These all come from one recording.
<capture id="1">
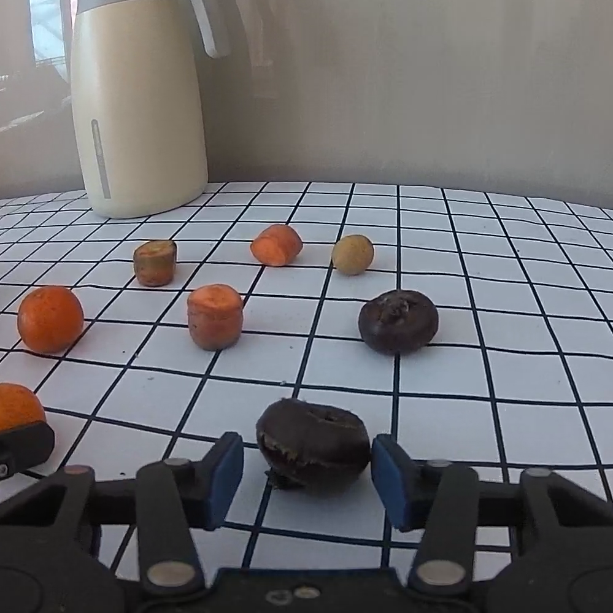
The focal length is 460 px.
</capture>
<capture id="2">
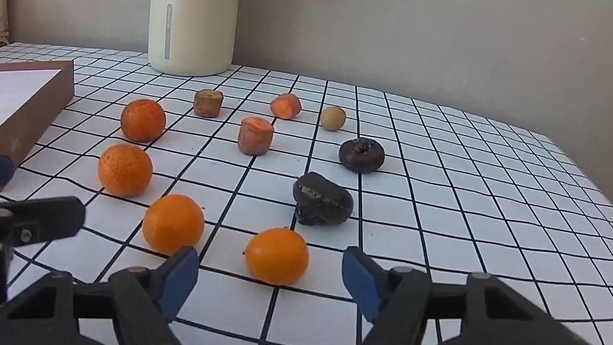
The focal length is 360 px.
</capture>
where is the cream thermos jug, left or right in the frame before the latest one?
Left
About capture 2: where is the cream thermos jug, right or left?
Left
